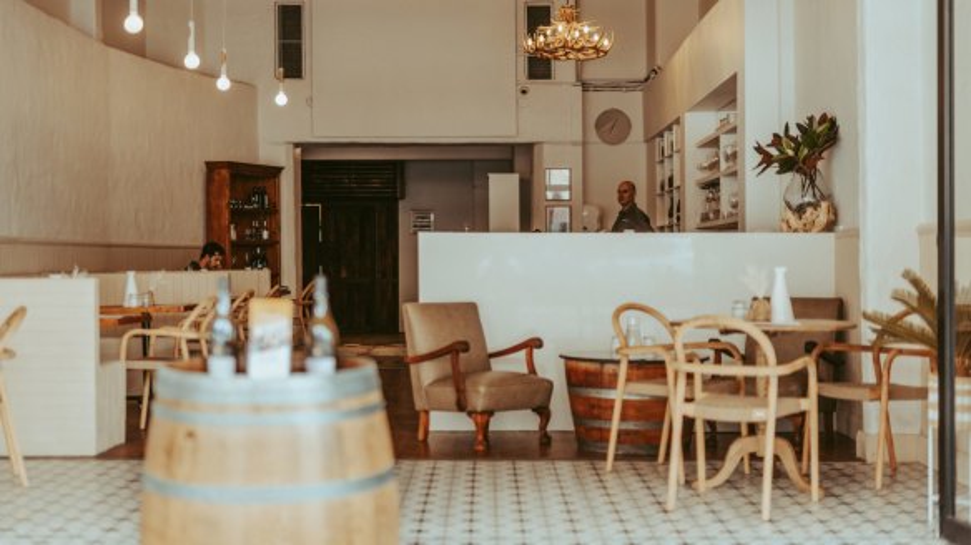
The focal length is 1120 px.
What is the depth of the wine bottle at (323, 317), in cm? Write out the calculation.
Endpoints: (323, 273), (317, 374)
Real span ≈ 26.6 cm
Span in the image = √((323 − 317)² + (374 − 273)²) = 101 px
Distance = focal length × real span / span in the image = 1120 × 26.6 / 101 = 295.0 cm
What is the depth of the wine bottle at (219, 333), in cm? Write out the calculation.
Endpoints: (222, 277), (222, 378)
Real span ≈ 26.9 cm
Span in the image = 378 − 277 = 101 px
Distance = focal length × real span / span in the image = 1120 × 26.9 / 101 = 298.3 cm
